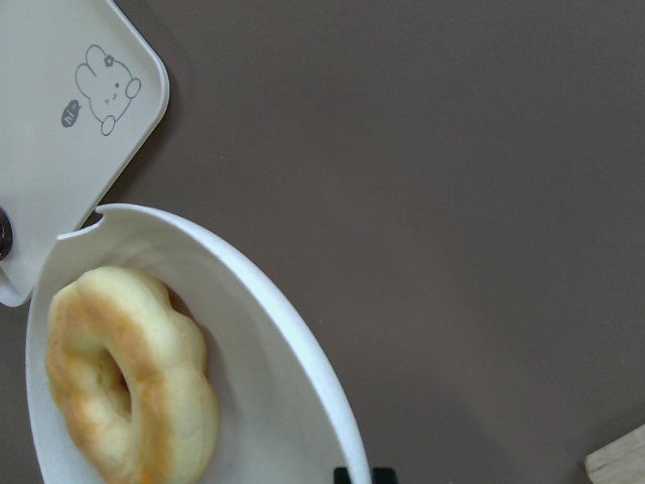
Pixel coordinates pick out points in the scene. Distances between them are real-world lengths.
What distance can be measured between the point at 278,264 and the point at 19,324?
0.32 meters

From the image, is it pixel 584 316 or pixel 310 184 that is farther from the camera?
pixel 310 184

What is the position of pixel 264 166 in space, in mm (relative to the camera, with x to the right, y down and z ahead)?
(-43, -53, 339)

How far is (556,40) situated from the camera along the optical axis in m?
0.26

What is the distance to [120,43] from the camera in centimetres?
37.0

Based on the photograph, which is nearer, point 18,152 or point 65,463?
point 65,463

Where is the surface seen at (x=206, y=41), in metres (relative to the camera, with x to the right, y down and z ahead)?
(-0.086, -0.146, 0.342)

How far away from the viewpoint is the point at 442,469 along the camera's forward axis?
12.57 inches

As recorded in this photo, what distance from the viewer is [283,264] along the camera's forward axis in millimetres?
345

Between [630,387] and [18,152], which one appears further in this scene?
[18,152]

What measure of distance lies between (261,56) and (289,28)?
28 mm

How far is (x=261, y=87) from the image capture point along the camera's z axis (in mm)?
330

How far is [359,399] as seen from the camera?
0.34m

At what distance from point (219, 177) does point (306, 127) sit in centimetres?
8.2

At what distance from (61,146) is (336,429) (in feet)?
1.27

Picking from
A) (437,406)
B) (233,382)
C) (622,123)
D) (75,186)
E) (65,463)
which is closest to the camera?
(233,382)

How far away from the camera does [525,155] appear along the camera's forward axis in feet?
0.89

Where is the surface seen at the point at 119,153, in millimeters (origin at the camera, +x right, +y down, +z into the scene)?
(-170, -72, 388)

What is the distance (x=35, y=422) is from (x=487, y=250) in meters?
0.26

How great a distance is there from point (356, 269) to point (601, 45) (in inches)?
7.55

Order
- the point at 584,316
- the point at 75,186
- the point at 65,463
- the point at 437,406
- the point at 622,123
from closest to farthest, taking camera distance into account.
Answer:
1. the point at 65,463
2. the point at 622,123
3. the point at 584,316
4. the point at 437,406
5. the point at 75,186

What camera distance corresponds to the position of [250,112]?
0.34 meters

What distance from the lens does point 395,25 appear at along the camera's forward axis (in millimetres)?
288
